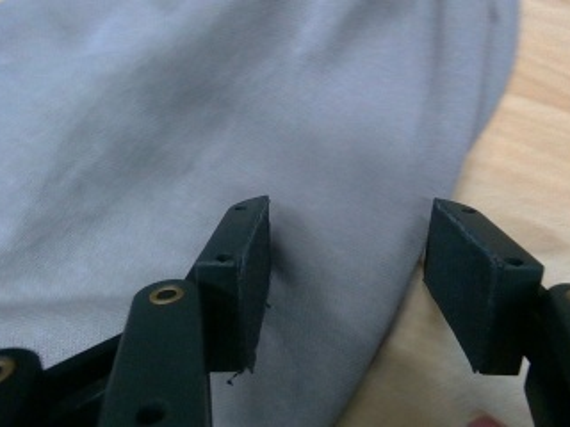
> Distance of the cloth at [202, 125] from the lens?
4.6 in
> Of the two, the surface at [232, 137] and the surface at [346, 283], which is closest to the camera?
The surface at [346, 283]
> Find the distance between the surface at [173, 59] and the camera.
5.1 in
